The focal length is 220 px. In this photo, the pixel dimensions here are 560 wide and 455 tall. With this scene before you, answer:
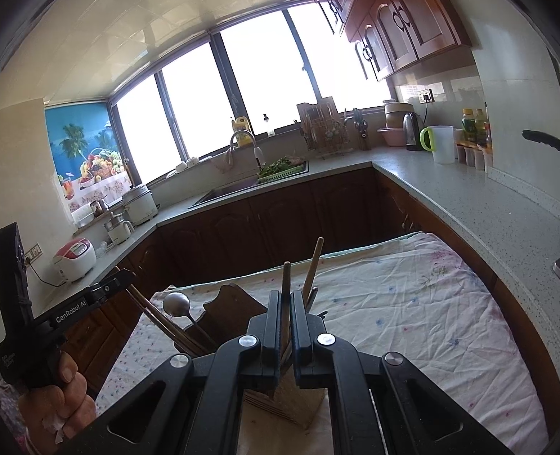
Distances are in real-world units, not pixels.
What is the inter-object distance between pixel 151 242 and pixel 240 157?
910 millimetres

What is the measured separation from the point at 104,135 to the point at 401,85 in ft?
8.967

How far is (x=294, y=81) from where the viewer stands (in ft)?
5.030

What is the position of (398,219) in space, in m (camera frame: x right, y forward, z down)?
(0.495, 0.840, -0.037)

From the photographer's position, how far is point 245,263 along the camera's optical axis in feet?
4.644

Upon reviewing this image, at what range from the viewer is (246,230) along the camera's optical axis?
1313mm

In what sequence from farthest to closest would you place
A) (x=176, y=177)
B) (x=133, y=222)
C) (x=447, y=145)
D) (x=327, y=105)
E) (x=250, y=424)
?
(x=176, y=177) > (x=133, y=222) > (x=327, y=105) > (x=447, y=145) > (x=250, y=424)

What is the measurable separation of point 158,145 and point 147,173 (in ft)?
1.095

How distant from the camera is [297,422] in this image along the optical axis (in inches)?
6.49

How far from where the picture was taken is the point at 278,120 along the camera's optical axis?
167.3cm

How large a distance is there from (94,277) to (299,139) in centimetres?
158.6

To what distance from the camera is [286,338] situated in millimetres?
116

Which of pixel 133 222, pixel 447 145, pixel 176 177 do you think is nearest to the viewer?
pixel 447 145

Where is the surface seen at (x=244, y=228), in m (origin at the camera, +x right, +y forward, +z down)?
(-0.209, 1.308, 0.004)

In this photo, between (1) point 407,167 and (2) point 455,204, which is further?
(1) point 407,167

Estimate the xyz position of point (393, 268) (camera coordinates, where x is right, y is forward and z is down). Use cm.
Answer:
(22.6, 39.5, 7.9)

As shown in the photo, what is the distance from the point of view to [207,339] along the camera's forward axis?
9.21 inches

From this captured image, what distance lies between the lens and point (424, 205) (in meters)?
0.544

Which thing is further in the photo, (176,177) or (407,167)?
(176,177)

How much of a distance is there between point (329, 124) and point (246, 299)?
139.1cm

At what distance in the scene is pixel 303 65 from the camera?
1.461 meters

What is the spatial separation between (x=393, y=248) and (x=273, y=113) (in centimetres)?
159.3

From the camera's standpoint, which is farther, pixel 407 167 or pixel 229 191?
pixel 229 191
